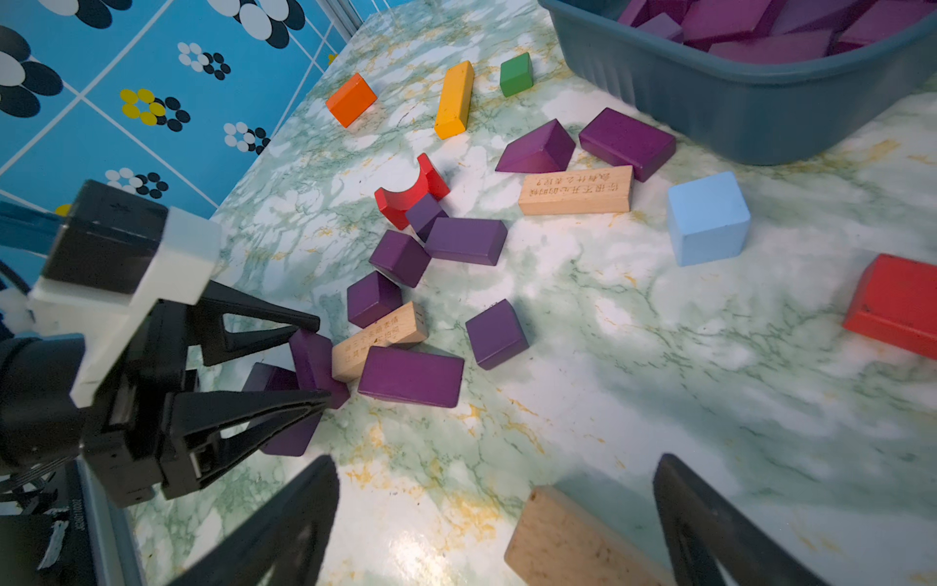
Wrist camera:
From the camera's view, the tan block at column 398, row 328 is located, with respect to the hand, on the left.
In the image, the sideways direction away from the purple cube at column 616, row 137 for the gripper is left.
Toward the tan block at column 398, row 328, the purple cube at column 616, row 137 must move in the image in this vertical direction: down.
